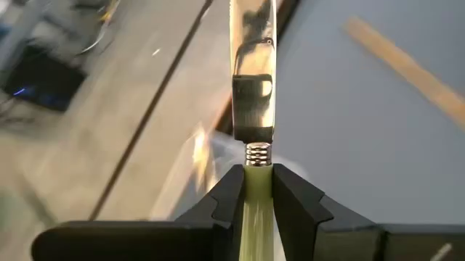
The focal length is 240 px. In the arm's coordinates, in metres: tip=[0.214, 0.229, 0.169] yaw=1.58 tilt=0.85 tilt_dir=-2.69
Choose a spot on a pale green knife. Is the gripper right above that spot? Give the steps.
Pale green knife: at (254, 87)
Where the gripper would land: (256, 173)
Gap right in the image ≈ 0.010 m
Gap up in the image ≈ 0.029 m
Image right, in the arm's axes = (cos(yaw), sin(yaw)) = (cos(1.58), sin(1.58)) = (-0.009, 1.000)
Image up, in the arm's axes = (-sin(yaw), cos(yaw)) = (-1.000, -0.009)
Move = gap right × image right + gap up × image up = 0.010 × (-0.009, 1.000) + 0.029 × (-1.000, -0.009) = (-0.029, 0.010) m
Target = tip + move = (0.214, 0.229) + (-0.029, 0.010) = (0.185, 0.239) m
Distance to move = √((-0.029)² + 0.010²) = 0.031 m
Lined up (within 0.02 m)? 0.031 ≥ 0.02, so no
